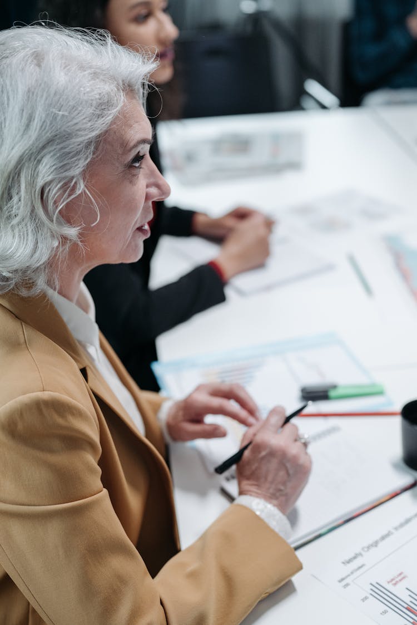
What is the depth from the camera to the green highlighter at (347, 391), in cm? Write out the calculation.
Edges: (300, 394), (382, 387)
Physical size parallel to the image plane ≈ 15.5 cm
Size in pixels = √((382 - 300)² + (394 - 387)²) = 82 px
Focal length ≈ 660 px
Depth = focal length · physical size / size in pixels = 660 · 15.5 / 82 = 124.8 cm
